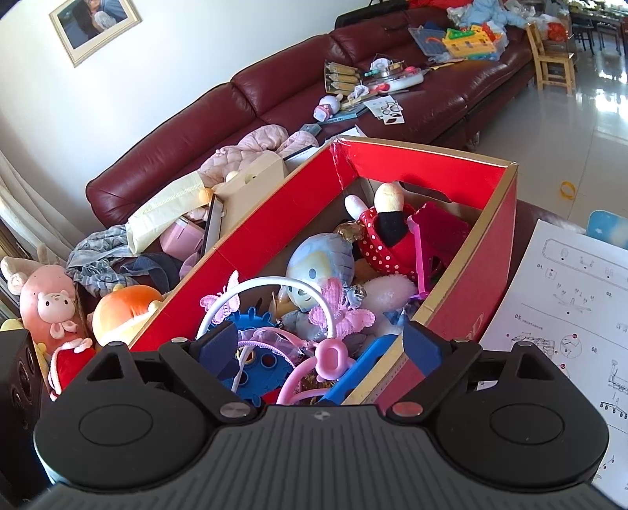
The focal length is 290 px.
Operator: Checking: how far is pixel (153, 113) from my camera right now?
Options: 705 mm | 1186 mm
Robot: 1186 mm
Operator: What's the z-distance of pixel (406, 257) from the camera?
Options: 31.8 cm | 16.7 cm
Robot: 31.8 cm
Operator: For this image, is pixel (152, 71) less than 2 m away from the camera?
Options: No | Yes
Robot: Yes
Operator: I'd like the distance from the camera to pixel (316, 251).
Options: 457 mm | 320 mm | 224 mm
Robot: 320 mm
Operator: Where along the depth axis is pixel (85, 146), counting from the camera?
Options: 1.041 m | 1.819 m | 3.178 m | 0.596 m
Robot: 1.041 m
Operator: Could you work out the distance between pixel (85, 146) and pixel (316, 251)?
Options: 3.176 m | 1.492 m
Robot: 1.492 m
